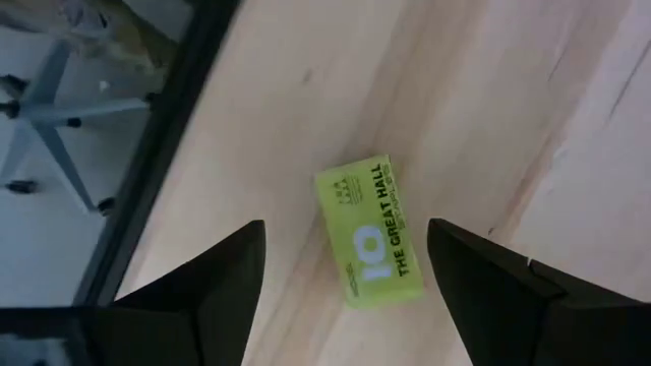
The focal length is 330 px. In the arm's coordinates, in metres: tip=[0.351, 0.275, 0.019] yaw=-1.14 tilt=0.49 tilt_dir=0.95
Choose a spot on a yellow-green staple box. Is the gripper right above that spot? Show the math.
Yellow-green staple box: pixel (370, 233)
Spot straight below the gripper: (359, 237)
Offset right in the picture ≈ 0.003 m
Offset up in the picture ≈ 0.002 m
Picture right, in the arm's axes = (cos(yaw), sin(yaw)) = (cos(-1.14), sin(-1.14)) = (0.418, -0.909)
Picture up, in the arm's axes = (-sin(yaw), cos(yaw)) = (0.909, 0.418)
Move = offset right × picture right + offset up × picture up = 0.003 × (0.418, -0.909) + 0.002 × (0.909, 0.418) = (0.003, -0.002) m
Target = tip + move = (0.351, 0.275) + (0.003, -0.002) = (0.354, 0.273) m
Distance to move = √(0.003² + (-0.002)²) = 0.004 m
Lined up (within 0.02 m)? 0.004 < 0.02, so yes
